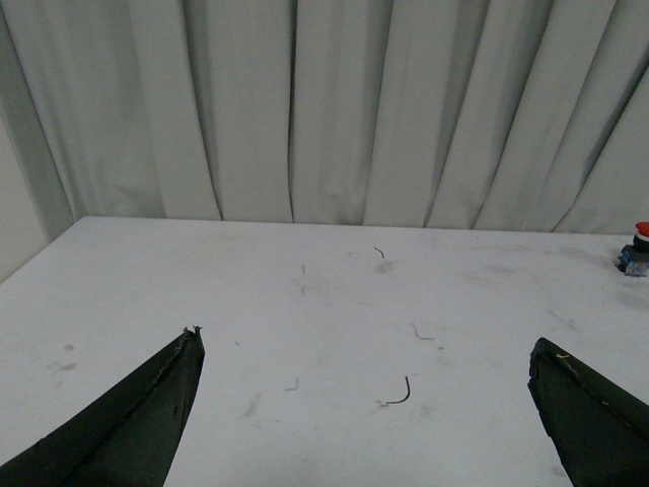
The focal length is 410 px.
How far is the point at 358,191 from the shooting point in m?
0.652

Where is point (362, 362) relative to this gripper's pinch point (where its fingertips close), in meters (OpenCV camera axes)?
(0.031, 0.100, 0.332)

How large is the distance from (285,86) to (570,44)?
14.34 inches

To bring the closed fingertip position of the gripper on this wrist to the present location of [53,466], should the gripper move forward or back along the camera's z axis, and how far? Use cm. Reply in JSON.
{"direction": "back", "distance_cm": 4.3}

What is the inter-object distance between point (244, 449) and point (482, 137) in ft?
1.682

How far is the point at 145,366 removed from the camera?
0.268 ft

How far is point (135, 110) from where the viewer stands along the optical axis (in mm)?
579

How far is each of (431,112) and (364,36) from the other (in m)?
0.136

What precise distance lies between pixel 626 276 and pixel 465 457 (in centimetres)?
44.1

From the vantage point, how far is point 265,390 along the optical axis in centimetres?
39.7

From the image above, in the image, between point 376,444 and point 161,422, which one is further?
point 376,444

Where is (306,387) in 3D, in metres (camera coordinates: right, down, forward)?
(-0.018, 0.137, 0.402)

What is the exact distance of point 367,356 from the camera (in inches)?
17.42

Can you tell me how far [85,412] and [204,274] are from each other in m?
0.509

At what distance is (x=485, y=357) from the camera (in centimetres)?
44.8

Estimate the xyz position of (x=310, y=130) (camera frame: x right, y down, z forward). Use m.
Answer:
(-0.021, -0.171, 0.581)

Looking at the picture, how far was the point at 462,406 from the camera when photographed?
1.280ft

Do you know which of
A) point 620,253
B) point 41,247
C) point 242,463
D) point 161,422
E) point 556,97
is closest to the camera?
point 161,422

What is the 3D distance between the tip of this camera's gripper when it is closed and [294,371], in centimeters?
33.7

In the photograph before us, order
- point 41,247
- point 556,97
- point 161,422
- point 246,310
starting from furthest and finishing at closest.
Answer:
point 41,247, point 556,97, point 246,310, point 161,422

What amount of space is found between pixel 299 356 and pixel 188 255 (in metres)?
0.263

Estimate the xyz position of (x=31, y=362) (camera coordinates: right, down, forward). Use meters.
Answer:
(-0.305, 0.118, 0.416)

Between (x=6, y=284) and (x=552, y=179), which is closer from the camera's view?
(x=6, y=284)

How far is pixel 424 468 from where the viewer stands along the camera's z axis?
13.23 inches

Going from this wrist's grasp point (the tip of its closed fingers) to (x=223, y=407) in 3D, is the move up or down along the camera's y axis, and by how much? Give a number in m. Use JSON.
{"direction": "down", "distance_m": 0.127}

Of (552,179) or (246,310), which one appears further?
(552,179)

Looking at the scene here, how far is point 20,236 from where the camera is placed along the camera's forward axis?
0.567 meters
